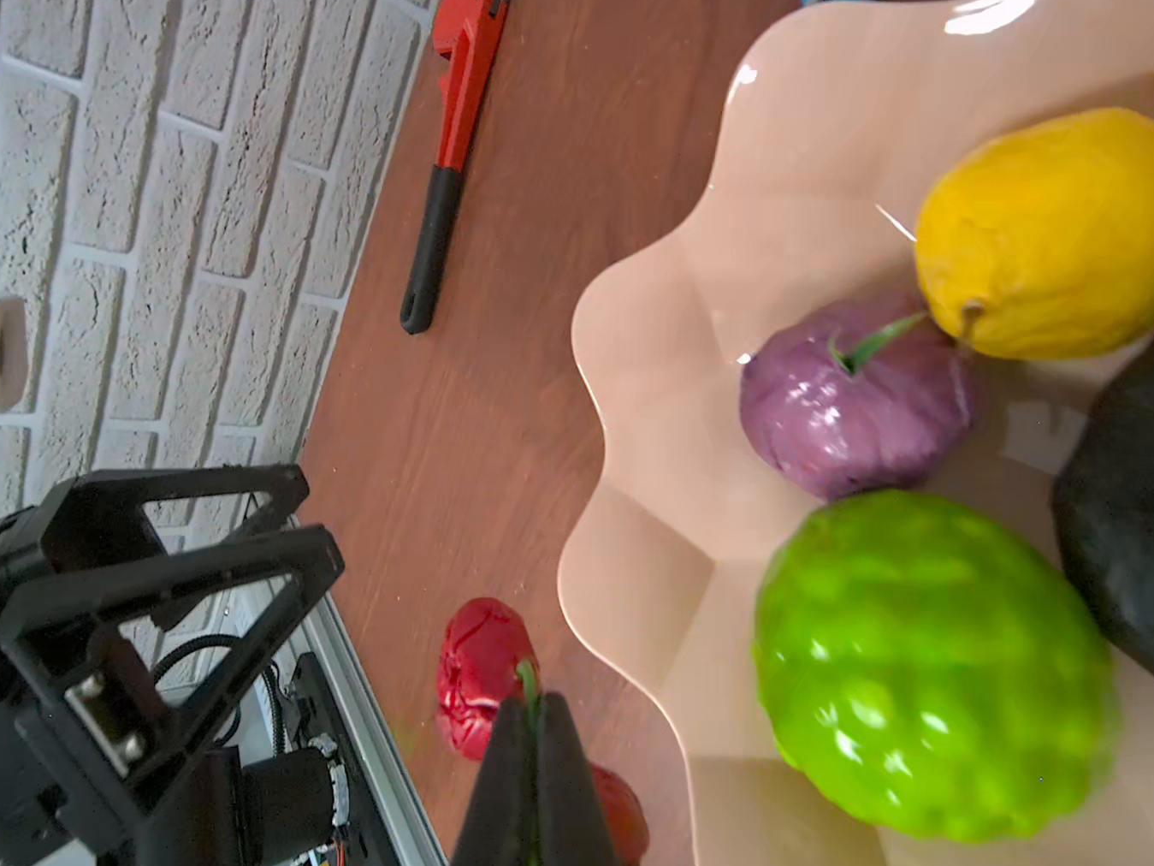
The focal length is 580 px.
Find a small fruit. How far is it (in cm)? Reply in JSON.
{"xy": [1069, 228], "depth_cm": 12.0}
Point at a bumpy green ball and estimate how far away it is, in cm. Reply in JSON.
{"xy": [932, 660], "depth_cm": 11.8}
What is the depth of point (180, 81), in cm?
45.0
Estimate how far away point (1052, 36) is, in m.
0.135
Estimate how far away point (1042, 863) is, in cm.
14.3
